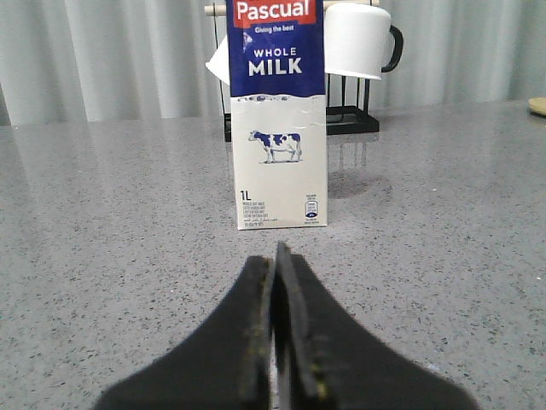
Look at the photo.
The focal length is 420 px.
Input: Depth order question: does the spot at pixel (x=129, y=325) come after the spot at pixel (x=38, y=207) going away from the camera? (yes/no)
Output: No.
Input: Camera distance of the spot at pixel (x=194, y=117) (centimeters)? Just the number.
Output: 77.2
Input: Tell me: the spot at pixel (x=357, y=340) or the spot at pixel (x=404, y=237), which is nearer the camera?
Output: spot at pixel (x=357, y=340)
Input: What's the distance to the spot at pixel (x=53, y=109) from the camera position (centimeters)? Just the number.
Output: 77.4
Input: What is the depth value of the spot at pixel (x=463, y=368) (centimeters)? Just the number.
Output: 20.4
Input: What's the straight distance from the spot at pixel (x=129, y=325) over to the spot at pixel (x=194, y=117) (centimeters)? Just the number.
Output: 57.2
